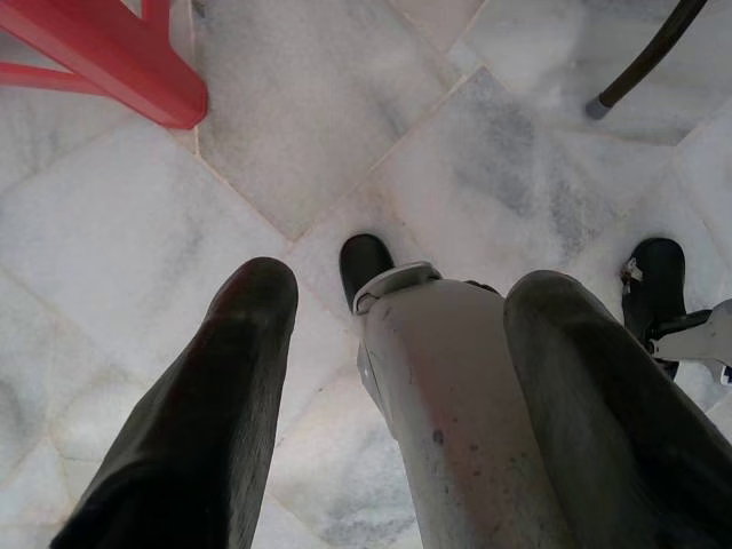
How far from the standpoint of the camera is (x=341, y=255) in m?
0.604

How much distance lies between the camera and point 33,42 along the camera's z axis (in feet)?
1.184

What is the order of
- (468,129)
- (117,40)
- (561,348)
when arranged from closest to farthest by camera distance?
1. (561,348)
2. (117,40)
3. (468,129)

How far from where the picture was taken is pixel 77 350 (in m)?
0.624

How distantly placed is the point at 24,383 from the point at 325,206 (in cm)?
47.3

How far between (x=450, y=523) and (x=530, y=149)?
1.903 feet

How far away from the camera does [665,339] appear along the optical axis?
1.807 ft

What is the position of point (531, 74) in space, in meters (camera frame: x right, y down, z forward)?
(0.209, -0.253, 0.592)

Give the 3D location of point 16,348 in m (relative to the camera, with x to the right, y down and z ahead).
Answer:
(-0.471, 0.101, 0.625)

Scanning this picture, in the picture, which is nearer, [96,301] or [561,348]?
[561,348]

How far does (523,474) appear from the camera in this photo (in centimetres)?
9.3

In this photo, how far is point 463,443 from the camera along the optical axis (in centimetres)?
10.8

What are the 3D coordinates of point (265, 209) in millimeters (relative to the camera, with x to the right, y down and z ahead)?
(-131, -82, 605)

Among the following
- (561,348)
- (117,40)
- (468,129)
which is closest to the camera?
(561,348)

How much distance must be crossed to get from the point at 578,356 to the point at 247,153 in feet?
1.909

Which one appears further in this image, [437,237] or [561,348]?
[437,237]

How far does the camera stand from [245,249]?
1.999ft

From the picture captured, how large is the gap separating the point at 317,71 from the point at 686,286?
22.00 inches

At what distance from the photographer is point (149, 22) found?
1.503ft

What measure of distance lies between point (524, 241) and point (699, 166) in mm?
245

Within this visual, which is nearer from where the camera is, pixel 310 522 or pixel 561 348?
pixel 561 348

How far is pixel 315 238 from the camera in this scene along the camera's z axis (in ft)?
2.000

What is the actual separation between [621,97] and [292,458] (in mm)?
620
